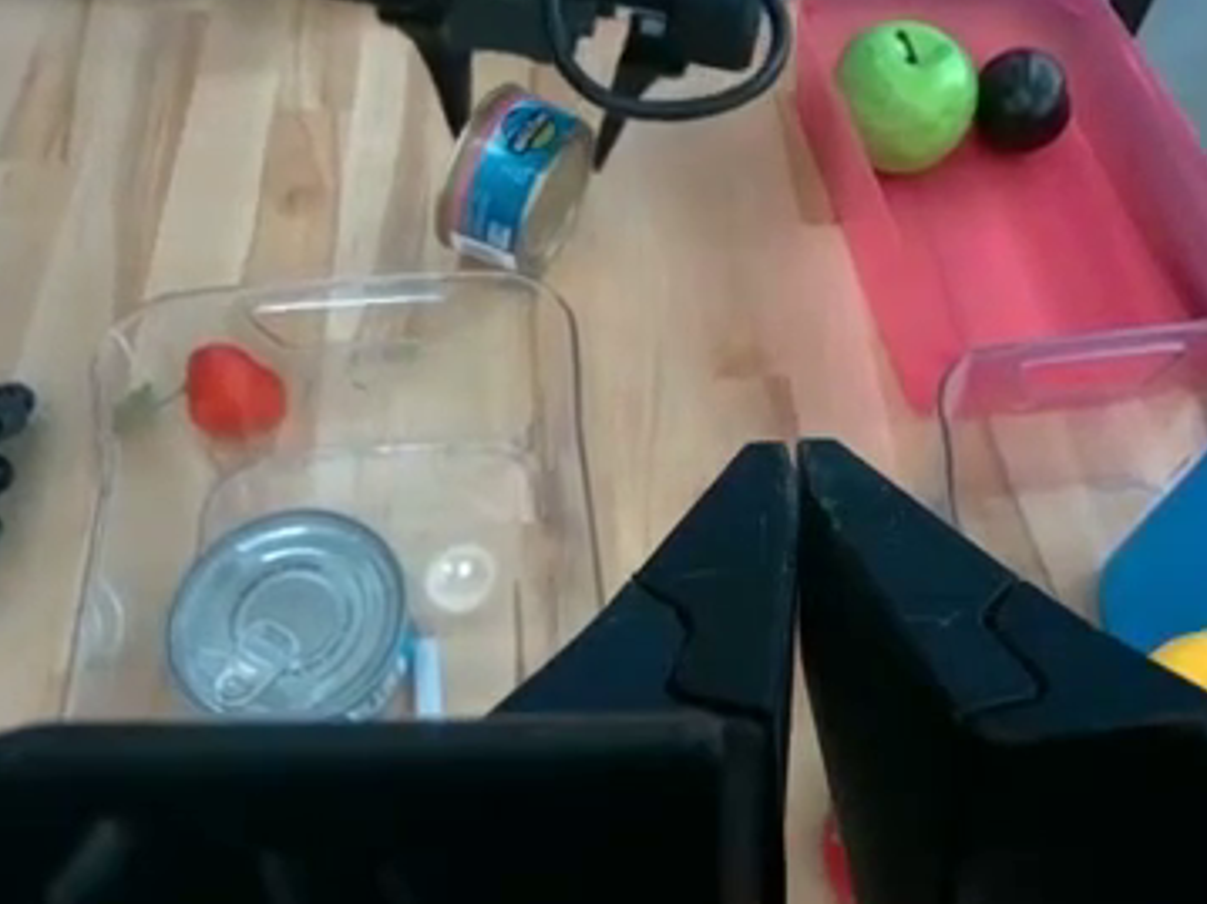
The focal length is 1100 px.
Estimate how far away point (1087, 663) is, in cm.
6.4
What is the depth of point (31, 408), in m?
0.464
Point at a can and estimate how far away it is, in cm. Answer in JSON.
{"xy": [512, 179], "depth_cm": 49.2}
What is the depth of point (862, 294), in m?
0.572
